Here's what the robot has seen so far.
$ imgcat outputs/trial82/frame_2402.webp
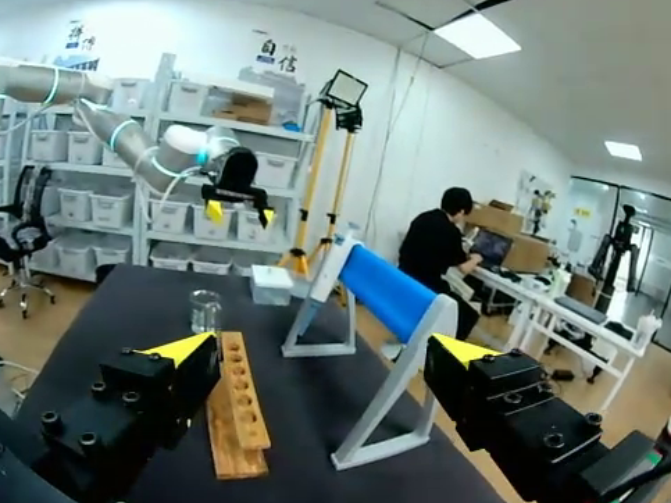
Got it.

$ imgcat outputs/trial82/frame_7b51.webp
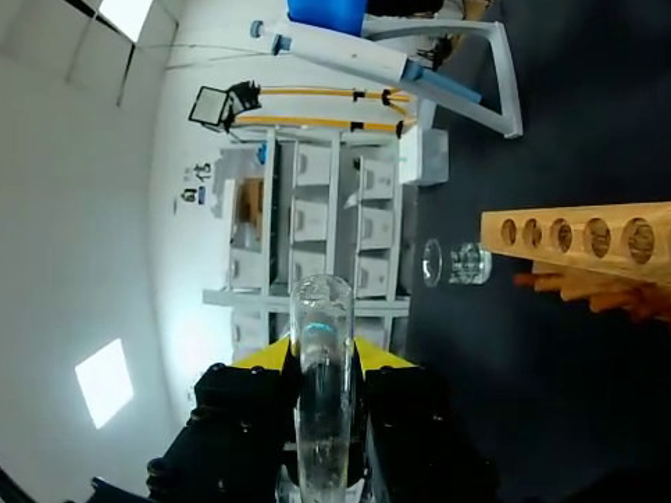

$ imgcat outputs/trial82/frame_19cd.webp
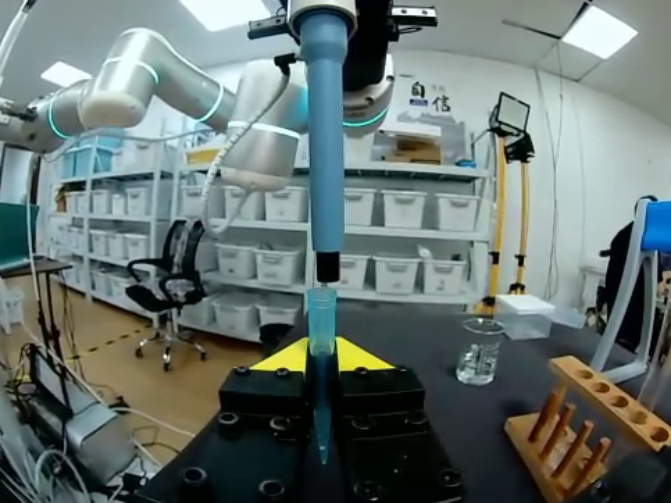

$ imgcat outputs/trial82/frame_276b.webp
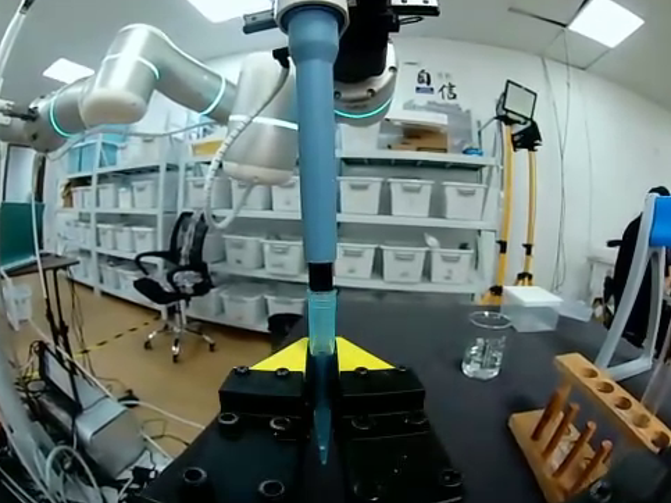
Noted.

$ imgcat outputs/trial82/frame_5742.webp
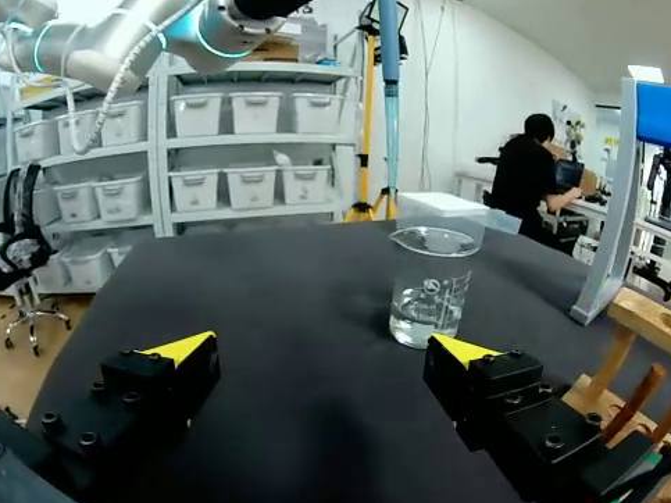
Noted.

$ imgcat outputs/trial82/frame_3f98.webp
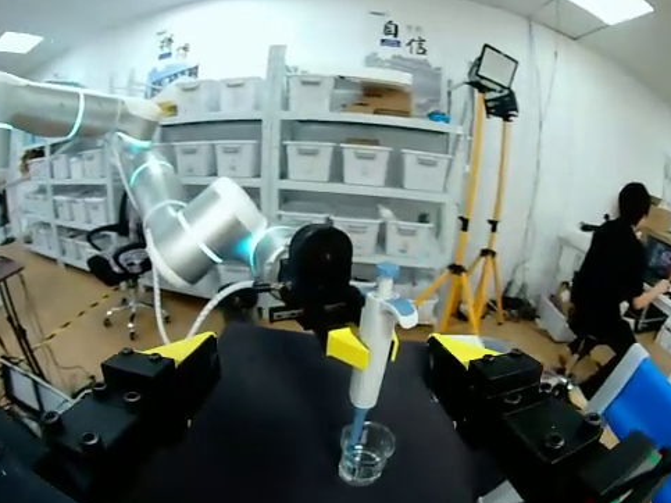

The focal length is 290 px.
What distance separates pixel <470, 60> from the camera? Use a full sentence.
In camera coordinates, pixel <470, 60> has a depth of 1.74 m.
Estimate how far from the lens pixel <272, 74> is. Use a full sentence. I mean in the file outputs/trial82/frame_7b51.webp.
The range from the camera to pixel <272, 74> is 2.14 m.
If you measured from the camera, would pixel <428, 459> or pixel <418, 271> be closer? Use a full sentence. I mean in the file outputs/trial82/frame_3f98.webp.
Looking at pixel <428, 459> and pixel <418, 271>, the camera sits closer to pixel <428, 459>.
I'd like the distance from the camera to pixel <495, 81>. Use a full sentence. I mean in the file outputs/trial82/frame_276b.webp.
Pixel <495, 81> sits 1.99 m from the camera.
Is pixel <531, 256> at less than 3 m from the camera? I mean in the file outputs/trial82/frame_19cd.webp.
yes
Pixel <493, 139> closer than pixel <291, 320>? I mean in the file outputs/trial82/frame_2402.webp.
no
